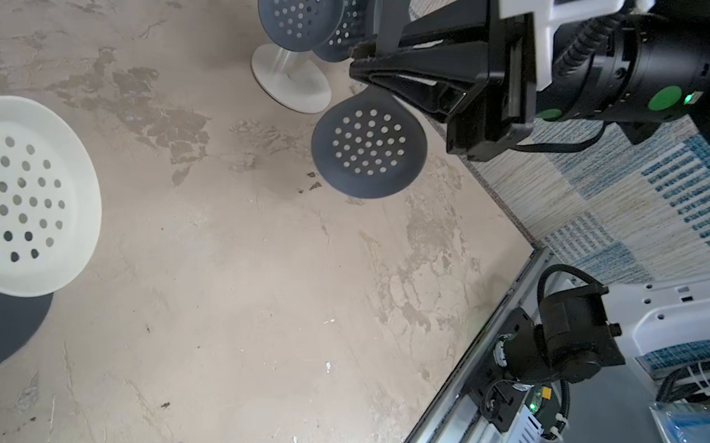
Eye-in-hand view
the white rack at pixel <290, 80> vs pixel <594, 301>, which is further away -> The white rack at pixel <290, 80>
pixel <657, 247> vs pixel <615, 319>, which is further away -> Pixel <657, 247>
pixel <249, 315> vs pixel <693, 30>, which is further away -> Pixel <249, 315>
